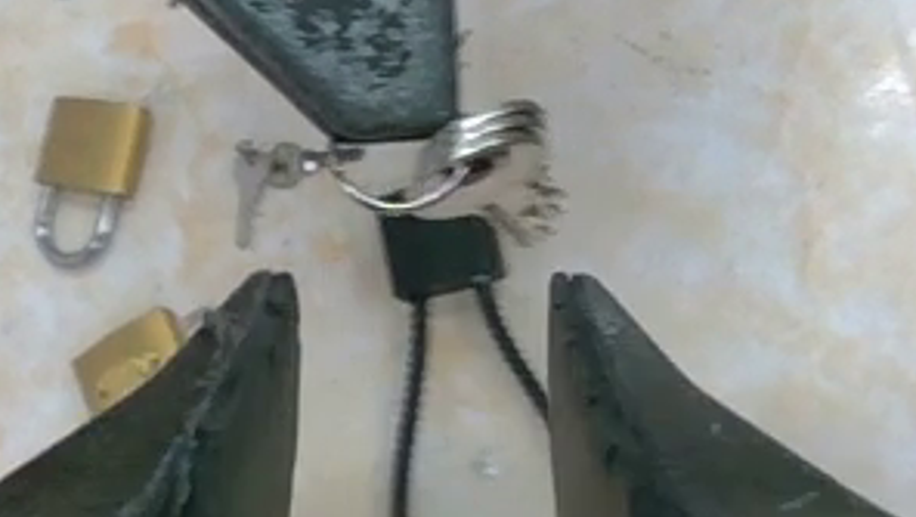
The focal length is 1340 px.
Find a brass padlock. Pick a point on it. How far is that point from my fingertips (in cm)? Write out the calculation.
Where the fingertips would meet: at (421, 313), depth ≈ 14.9 cm
Brass padlock: at (94, 131), depth ≈ 45.3 cm
Ahead = object depth - fingertip depth = 45.3 - 14.9 = 30.4 cm
Right of the fingertips ≈ -11.1 cm
Down from the fingertips ≈ -2.2 cm
Straight-line distance = sqrt(ahead^2 + right^2 + down^2) = sqrt(30.4^2 + (-11.1)^2 + (-2.2)^2) = 32.4 cm
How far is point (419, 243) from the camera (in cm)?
39.2
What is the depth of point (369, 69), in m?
0.13
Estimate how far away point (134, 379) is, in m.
0.42
